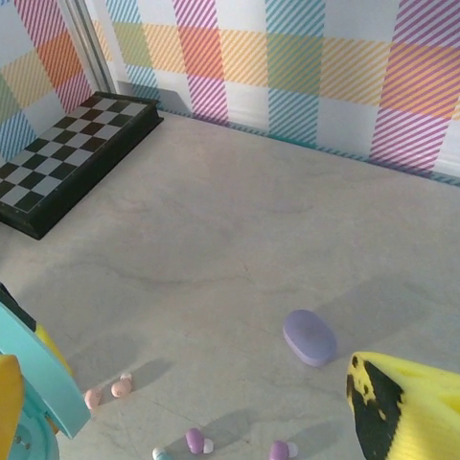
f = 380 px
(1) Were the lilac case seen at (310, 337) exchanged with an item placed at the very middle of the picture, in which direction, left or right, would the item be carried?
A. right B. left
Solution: A. right
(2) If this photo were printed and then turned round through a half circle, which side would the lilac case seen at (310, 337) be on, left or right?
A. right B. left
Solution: B. left
